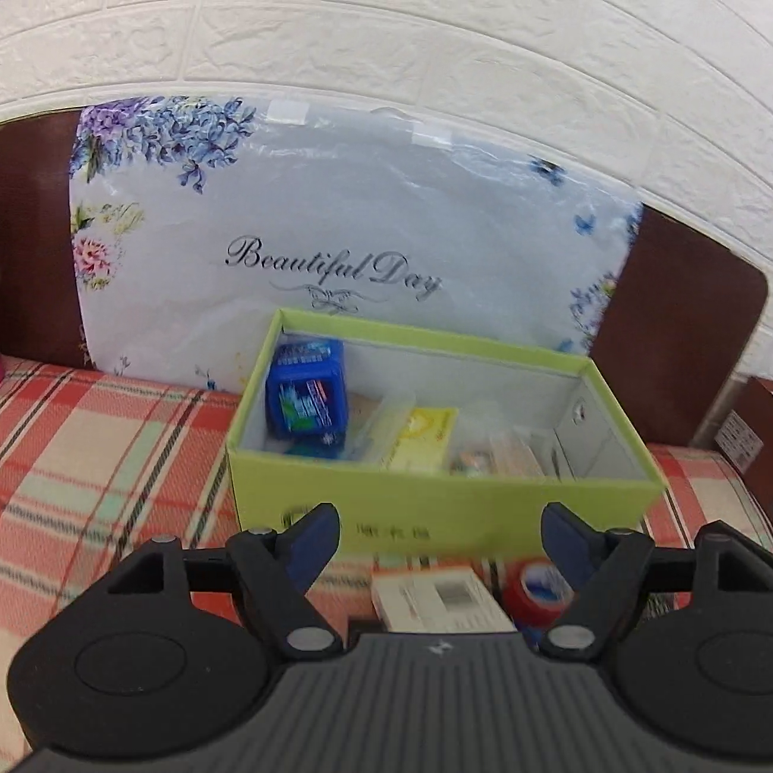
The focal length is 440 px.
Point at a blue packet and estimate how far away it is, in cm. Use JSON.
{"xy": [307, 395], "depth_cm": 30.1}
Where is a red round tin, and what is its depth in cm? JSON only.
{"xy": [537, 591], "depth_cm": 24.7}
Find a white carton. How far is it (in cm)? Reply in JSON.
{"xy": [440, 597], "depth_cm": 23.8}
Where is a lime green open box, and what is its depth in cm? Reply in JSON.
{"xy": [447, 504], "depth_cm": 24.9}
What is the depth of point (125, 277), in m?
0.295
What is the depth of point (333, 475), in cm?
22.3
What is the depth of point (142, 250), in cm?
28.5
